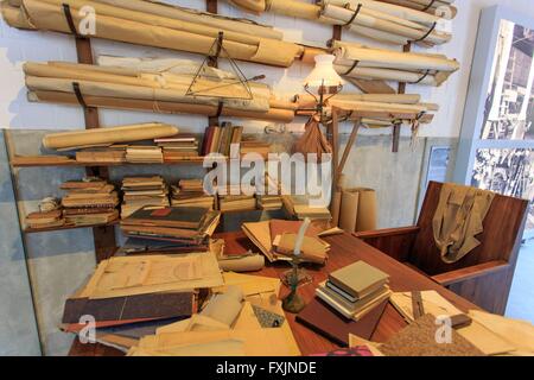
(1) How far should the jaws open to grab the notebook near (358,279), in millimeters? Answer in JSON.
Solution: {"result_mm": 115}
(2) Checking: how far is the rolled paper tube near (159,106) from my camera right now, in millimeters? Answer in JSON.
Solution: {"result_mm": 1586}
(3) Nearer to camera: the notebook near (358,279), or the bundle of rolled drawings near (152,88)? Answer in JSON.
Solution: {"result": "notebook"}
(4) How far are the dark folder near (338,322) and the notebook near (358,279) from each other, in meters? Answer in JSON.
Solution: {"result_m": 0.146}
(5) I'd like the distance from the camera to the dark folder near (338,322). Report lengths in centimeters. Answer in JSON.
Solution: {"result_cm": 100.5}
